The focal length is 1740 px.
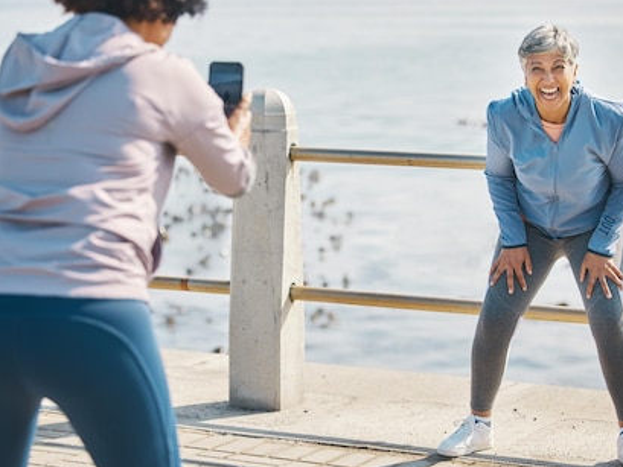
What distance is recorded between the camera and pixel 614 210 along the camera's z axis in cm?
612

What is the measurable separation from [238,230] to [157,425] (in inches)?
149

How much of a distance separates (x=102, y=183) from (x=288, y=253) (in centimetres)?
373

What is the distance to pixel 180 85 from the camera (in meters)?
3.55

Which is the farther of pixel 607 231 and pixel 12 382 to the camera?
pixel 607 231

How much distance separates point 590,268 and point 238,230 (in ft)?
5.51

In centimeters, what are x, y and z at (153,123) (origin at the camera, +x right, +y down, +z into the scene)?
(-32, -22, 352)

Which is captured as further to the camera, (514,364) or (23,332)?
(514,364)

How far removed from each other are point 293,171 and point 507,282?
47.3 inches

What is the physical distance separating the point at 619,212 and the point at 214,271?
934 cm

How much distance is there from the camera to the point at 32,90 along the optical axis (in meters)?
3.55

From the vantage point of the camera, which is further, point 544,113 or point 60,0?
point 544,113

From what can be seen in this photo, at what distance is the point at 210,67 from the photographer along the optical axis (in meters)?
4.62

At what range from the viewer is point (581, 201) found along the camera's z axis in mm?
6167

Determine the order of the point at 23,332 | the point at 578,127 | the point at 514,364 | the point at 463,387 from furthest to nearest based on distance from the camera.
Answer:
the point at 514,364 → the point at 463,387 → the point at 578,127 → the point at 23,332

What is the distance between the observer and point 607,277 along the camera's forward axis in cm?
618

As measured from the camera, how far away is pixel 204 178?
3.69 meters

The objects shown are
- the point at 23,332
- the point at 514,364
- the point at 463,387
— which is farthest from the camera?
the point at 514,364

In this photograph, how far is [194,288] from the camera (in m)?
7.47

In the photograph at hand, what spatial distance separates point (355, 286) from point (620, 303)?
883 centimetres

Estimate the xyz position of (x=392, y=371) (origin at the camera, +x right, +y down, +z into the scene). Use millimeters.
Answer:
(378, 649, 8147)

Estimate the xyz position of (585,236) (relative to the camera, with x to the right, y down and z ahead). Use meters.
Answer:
(0.98, 0.01, 6.25)

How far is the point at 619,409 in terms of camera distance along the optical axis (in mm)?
6384
